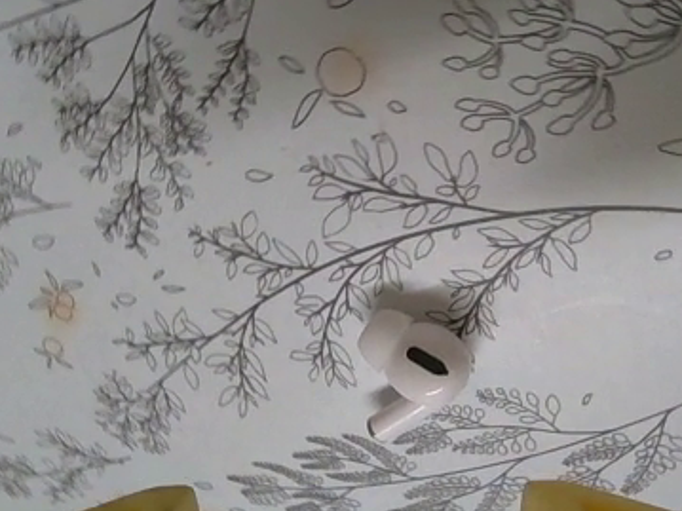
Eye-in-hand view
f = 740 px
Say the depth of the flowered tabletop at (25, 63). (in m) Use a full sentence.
In camera coordinates, the flowered tabletop at (25, 63) has a depth of 0.154 meters.

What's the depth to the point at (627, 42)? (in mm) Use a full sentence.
The z-distance from the camera to the point at (627, 42) is 114 millimeters.

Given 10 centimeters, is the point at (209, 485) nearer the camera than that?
Nope.

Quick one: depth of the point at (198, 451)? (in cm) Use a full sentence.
The z-distance from the camera to the point at (198, 451) is 18.9 centimeters.

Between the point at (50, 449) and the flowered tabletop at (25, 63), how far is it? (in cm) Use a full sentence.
The straight-line distance between the flowered tabletop at (25, 63) and the point at (50, 449) is 11.0 centimeters.

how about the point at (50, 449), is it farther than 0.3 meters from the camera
Nope.

